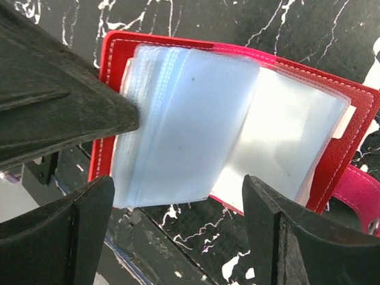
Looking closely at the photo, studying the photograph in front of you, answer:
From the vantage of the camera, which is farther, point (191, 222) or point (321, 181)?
point (191, 222)

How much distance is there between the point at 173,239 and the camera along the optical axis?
0.257 meters

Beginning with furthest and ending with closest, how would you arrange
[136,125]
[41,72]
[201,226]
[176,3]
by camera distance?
1. [201,226]
2. [176,3]
3. [136,125]
4. [41,72]

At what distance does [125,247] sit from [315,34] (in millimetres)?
254

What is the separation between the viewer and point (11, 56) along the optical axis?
0.108 meters

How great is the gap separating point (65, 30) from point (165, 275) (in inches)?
9.82

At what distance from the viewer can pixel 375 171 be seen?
15.9 centimetres

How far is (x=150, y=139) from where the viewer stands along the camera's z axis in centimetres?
15.0

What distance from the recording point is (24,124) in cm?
12.0

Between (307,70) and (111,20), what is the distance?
6.78 inches

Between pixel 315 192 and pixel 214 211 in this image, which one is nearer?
pixel 315 192

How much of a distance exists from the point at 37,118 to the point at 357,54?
15.6 cm

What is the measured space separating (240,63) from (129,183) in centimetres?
8.5

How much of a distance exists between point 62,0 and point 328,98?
0.257m

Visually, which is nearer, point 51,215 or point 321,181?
point 51,215

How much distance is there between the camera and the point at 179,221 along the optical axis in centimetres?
24.9

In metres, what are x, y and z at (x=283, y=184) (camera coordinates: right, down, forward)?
(0.050, 0.023, 0.160)

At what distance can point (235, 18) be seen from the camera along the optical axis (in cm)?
18.7

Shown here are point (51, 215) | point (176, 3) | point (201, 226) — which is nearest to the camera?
point (51, 215)

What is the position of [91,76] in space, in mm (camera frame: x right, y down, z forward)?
(-41, -28, 126)

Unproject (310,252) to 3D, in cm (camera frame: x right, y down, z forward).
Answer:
(2.7, 2.5, 6.7)

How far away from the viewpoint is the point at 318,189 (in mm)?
154

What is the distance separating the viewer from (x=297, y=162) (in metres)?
0.153
